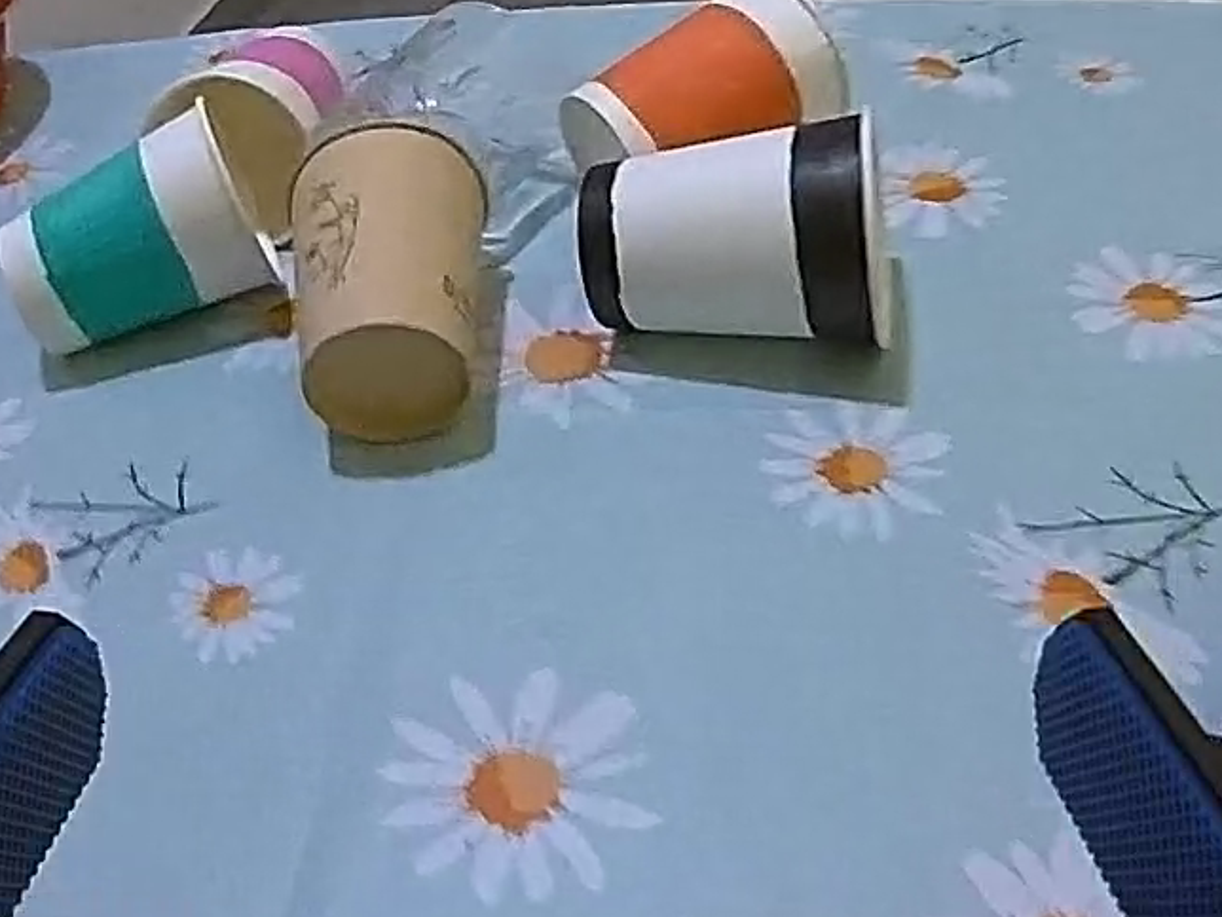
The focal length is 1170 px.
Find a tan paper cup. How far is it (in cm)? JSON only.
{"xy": [389, 205], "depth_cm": 35.6}
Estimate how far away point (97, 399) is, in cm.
39.3
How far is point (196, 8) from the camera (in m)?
1.59
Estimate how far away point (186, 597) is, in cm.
31.8
